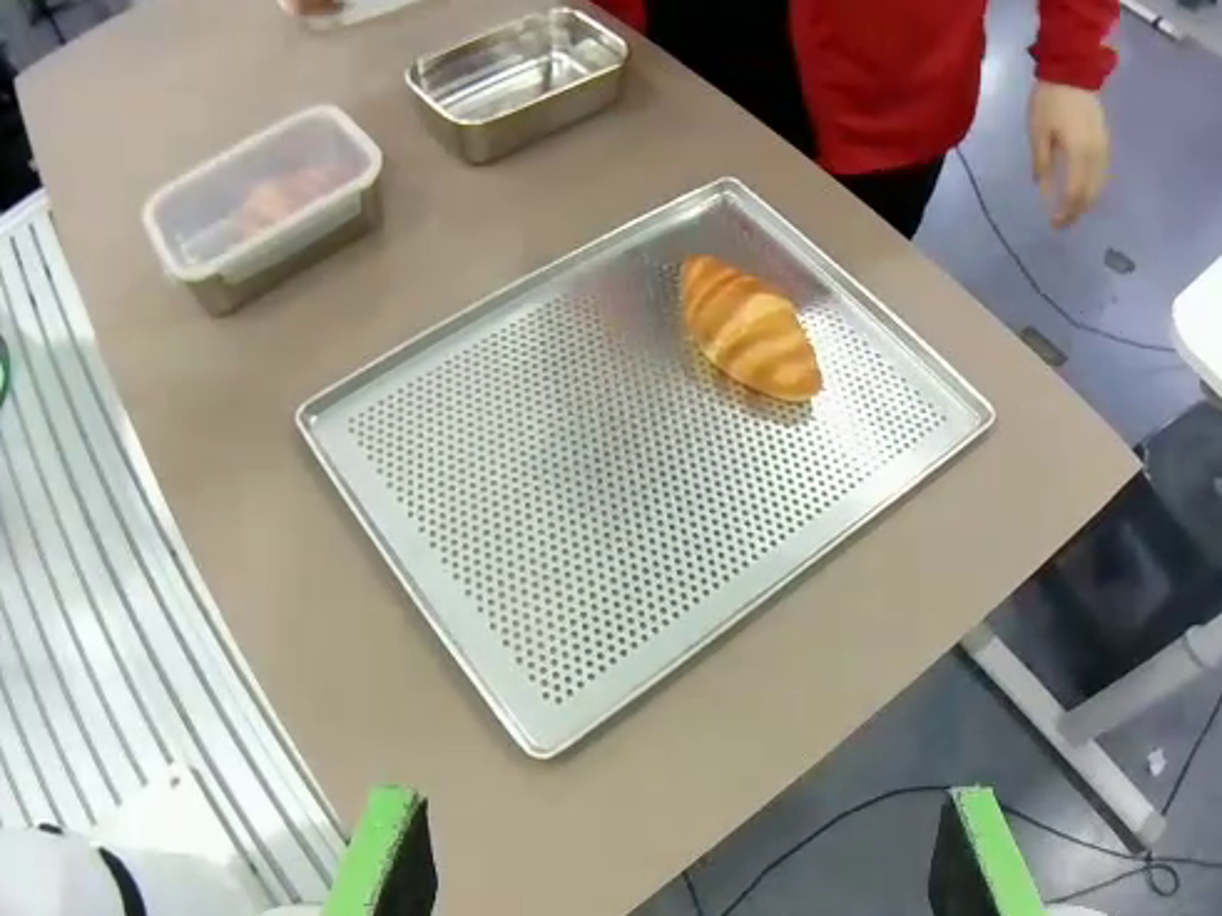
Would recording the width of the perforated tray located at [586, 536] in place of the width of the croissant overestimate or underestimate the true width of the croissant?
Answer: overestimate
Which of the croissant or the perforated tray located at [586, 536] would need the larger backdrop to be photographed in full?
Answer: the perforated tray
